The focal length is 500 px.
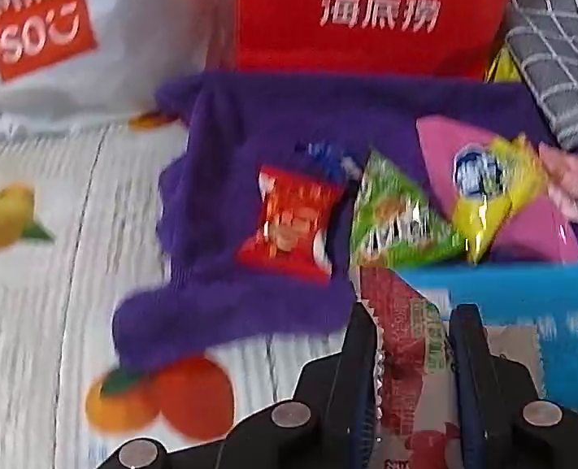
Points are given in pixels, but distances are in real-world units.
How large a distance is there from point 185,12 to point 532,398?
364mm

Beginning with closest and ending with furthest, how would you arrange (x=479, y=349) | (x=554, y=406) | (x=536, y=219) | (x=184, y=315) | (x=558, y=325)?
1. (x=554, y=406)
2. (x=479, y=349)
3. (x=558, y=325)
4. (x=184, y=315)
5. (x=536, y=219)

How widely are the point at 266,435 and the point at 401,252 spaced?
21.9cm

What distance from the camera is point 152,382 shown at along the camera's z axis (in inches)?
10.17

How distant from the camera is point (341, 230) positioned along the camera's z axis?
324mm

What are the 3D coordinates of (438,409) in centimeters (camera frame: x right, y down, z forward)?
(3.0, 3.8, 9.9)

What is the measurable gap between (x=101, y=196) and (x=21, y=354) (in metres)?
0.129

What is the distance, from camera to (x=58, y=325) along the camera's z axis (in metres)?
0.277

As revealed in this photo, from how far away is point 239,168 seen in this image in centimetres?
36.3

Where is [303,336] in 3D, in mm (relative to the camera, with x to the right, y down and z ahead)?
(7, 58, 279)

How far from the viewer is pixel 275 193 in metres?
0.318

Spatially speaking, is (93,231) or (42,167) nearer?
(93,231)

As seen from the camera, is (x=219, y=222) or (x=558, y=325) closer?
(x=558, y=325)

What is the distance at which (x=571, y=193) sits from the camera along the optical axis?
1.045 feet

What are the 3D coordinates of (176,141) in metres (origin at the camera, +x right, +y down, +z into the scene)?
(-0.090, -0.070, 0.383)

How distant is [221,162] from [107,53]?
0.390ft

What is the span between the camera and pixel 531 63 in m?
0.383

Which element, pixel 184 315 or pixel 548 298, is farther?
pixel 184 315

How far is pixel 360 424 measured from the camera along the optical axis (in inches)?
3.26

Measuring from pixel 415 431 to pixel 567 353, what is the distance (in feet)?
0.491

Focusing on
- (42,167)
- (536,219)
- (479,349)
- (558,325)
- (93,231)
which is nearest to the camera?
(479,349)

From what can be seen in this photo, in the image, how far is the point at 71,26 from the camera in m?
0.311

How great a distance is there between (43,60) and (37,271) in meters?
0.150
